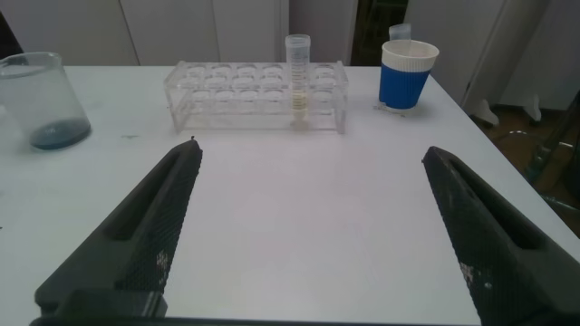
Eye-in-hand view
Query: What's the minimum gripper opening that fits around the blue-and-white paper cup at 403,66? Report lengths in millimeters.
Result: roughly 62 mm
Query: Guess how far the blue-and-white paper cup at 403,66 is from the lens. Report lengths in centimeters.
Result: Roughly 40.5 cm from the viewpoint.
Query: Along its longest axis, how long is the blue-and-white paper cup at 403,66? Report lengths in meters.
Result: About 0.104 m.
